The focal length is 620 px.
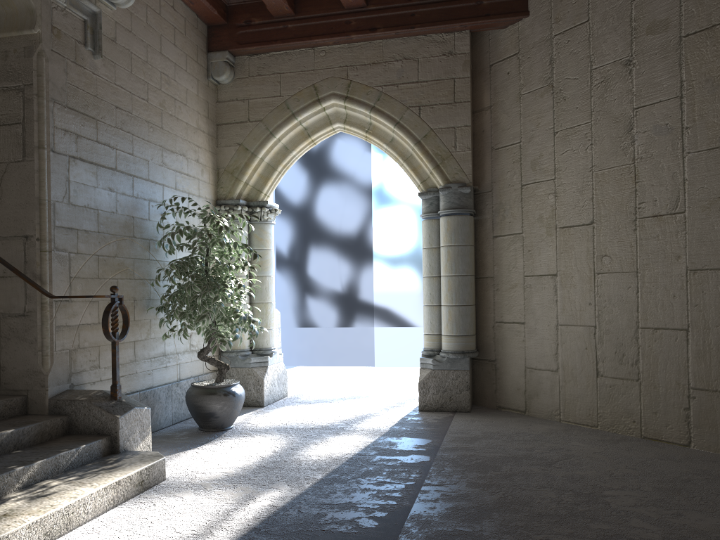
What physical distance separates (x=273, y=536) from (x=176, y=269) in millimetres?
2136

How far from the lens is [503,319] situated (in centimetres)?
482

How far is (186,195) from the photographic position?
4764 mm

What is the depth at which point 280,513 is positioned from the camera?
2601mm

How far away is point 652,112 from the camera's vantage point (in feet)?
12.3

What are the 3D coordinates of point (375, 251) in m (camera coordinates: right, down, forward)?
(0.17, -0.53, 6.87)

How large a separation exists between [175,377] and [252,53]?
2720 mm

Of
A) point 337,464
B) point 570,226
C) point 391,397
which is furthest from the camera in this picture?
point 391,397

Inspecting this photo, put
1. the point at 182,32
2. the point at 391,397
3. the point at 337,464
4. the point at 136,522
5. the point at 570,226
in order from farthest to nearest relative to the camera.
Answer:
the point at 391,397 > the point at 182,32 > the point at 570,226 > the point at 337,464 > the point at 136,522

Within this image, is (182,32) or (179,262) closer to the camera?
(179,262)

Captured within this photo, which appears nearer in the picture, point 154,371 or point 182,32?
point 154,371

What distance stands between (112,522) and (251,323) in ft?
5.96

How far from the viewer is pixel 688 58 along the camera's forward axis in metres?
3.56

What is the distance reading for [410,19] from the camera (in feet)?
15.6

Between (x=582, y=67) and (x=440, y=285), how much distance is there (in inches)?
73.4

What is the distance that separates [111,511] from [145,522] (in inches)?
9.1

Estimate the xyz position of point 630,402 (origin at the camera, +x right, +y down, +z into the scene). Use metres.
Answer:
(1.70, 0.65, 3.91)

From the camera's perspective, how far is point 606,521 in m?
2.45

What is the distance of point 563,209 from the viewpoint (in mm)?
4322

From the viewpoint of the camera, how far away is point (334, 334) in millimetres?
11394

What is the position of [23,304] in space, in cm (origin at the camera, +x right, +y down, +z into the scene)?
(-179, 3, 332)

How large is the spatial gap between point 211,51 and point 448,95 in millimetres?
1985

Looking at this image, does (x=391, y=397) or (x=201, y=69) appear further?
(x=391, y=397)
